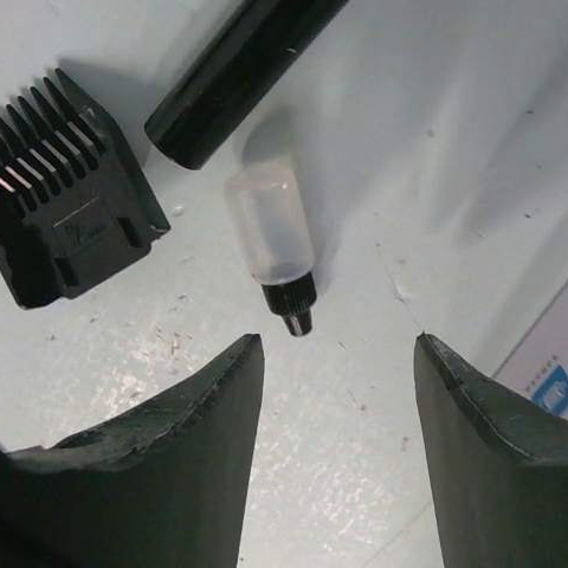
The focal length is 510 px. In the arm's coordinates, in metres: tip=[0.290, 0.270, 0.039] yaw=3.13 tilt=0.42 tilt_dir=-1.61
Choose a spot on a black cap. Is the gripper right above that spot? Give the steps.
Black cap: at (292, 296)
Going straight down, the gripper lands at: (338, 300)
Offset right in the image ≈ -0.013 m
Offset up in the image ≈ 0.011 m
Image right, in the arm's axes = (cos(yaw), sin(yaw)) = (cos(3.13), sin(3.13)) = (-1.000, 0.012)
Image up, in the arm's axes = (-sin(yaw), cos(yaw)) = (-0.012, -1.000)
Move = offset right * image right + offset up * image up = -0.013 * (-1.000, 0.012) + 0.011 * (-0.012, -1.000) = (0.013, -0.011) m
Goal = tip + move = (0.290, 0.270) + (0.013, -0.011) = (0.303, 0.259) m
Distance to move = sqrt(0.013^2 + (-0.011)^2) = 0.017 m
Lined up (within 0.02 m)? 0.017 < 0.02, so yes
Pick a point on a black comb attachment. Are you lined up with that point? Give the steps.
Black comb attachment: at (65, 204)
Going straight down, the gripper lands at: (338, 300)
Offset right in the image ≈ -0.076 m
Offset up in the image ≈ 0.039 m
Image right, in the arm's axes = (cos(yaw), sin(yaw)) = (cos(3.13), sin(3.13)) = (-1.000, 0.012)
Image up, in the arm's axes = (-sin(yaw), cos(yaw)) = (-0.012, -1.000)
Move = offset right * image right + offset up * image up = -0.076 * (-1.000, 0.012) + 0.039 * (-0.012, -1.000) = (0.076, -0.040) m
Goal = tip + move = (0.290, 0.270) + (0.076, -0.040) = (0.366, 0.230) m
Distance to move = sqrt(0.076^2 + (-0.040)^2) = 0.086 m
Lined up (within 0.02 m)? 0.086 >= 0.02, so no
